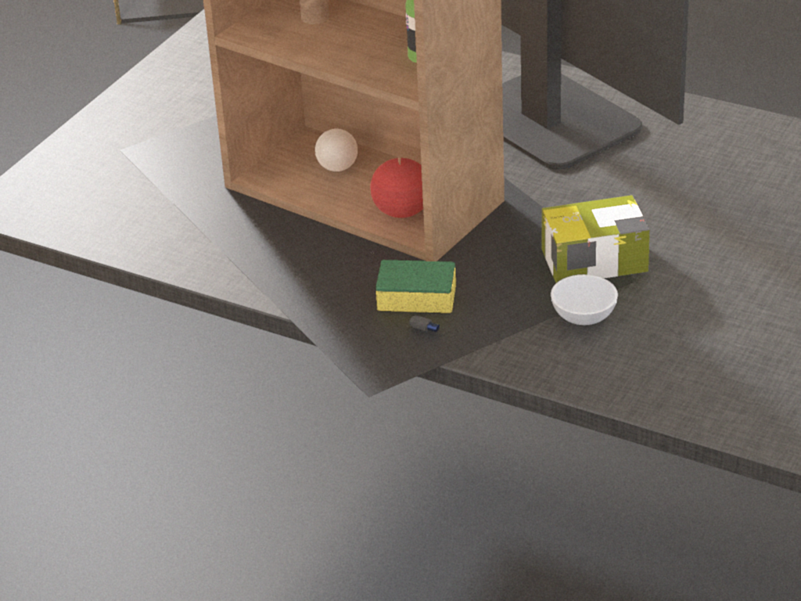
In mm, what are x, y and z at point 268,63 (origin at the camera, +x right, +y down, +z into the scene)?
(-176, -315, 2710)

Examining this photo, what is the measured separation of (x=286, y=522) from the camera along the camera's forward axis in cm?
312.1

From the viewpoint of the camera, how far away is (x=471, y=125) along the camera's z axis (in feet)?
8.339

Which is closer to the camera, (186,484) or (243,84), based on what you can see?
(243,84)

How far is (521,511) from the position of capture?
3117 mm

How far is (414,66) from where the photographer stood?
2510 mm

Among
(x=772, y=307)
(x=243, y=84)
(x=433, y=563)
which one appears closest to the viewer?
(x=772, y=307)

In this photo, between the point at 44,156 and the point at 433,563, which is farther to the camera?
the point at 433,563

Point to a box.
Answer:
(595,239)

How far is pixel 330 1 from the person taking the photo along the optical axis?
265.4cm

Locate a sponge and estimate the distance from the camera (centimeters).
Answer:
(416,286), 247.5 centimeters

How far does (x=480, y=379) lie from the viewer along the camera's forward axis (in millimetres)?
2389

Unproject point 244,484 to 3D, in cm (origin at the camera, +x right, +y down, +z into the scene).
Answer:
(-24.5, 28.8, 319.6)

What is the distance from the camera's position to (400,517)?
3.118m

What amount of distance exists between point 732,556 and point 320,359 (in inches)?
31.77

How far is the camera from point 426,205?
2.526 m

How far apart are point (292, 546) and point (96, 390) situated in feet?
1.716

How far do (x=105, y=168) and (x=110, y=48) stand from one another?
159.5cm

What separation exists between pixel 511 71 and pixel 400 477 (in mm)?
675
